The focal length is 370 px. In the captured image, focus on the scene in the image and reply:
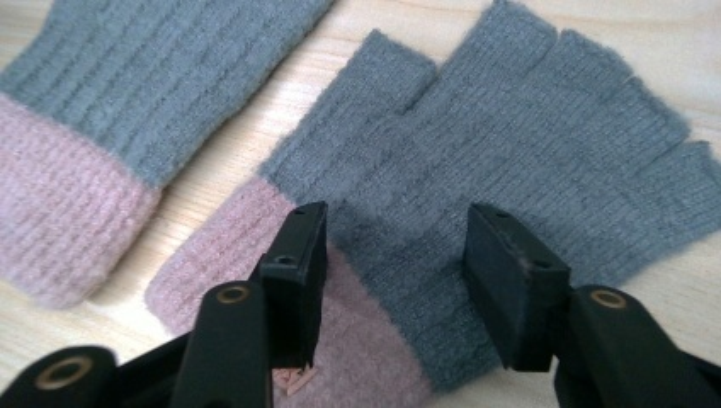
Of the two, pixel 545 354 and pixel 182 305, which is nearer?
pixel 545 354

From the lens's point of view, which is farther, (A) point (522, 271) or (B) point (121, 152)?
(B) point (121, 152)

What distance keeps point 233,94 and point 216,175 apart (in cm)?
3.0

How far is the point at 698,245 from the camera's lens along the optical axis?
0.103 meters

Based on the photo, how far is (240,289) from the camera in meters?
0.065

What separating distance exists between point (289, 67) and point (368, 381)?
11.0 centimetres

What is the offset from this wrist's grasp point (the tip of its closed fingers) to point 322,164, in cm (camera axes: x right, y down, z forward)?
(-2.1, -2.1, 0.6)

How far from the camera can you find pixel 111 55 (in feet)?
0.453

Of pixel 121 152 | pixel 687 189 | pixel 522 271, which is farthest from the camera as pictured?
pixel 121 152

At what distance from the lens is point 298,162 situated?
0.120 meters

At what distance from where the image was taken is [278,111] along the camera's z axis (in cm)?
13.4

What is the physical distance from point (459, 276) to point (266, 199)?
2.47 inches

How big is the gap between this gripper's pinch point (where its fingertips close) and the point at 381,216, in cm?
0.5

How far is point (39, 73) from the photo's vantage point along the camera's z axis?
14.1 cm

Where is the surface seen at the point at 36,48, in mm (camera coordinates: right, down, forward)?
(-129, -63, 147)

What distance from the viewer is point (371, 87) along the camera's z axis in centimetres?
12.3

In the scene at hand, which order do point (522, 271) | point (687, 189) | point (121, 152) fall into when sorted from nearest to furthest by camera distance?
point (522, 271)
point (687, 189)
point (121, 152)

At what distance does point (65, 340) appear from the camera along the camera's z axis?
131mm

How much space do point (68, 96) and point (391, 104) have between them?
11.9cm

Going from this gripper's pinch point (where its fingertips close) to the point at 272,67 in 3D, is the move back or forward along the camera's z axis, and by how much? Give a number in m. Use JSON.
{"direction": "forward", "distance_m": 0.021}

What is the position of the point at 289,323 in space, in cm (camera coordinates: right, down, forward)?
(-1.3, 2.2, 6.8)

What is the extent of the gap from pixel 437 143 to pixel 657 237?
0.068 meters

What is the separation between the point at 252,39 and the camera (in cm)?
13.1

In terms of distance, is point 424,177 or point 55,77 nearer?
point 424,177

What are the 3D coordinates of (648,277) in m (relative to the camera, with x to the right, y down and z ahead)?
(0.082, 0.021, 0.103)

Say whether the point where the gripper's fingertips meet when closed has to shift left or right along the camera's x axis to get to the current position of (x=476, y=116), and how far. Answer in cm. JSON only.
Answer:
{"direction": "right", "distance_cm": 2.8}
